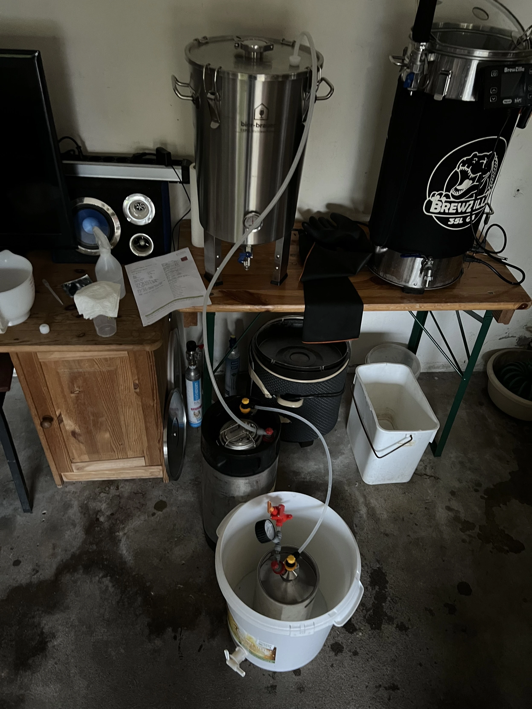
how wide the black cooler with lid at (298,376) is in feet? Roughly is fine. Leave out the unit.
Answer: 1
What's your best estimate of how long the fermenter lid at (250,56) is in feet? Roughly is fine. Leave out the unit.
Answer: 1
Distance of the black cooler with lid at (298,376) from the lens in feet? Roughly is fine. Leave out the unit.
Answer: 7
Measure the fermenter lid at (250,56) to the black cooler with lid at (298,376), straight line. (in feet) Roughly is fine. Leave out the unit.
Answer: 3
